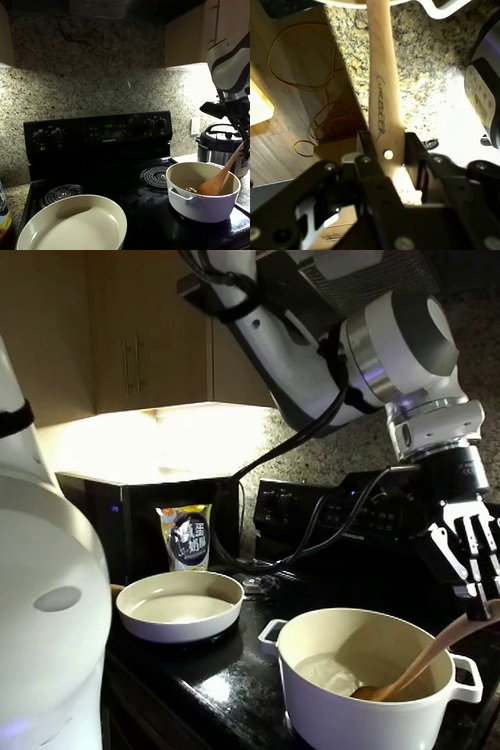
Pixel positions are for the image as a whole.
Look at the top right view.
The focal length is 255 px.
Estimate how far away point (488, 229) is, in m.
0.074
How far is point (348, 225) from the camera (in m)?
1.333
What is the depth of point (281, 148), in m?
2.004
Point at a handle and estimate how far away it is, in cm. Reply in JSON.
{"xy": [382, 70], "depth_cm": 16.6}
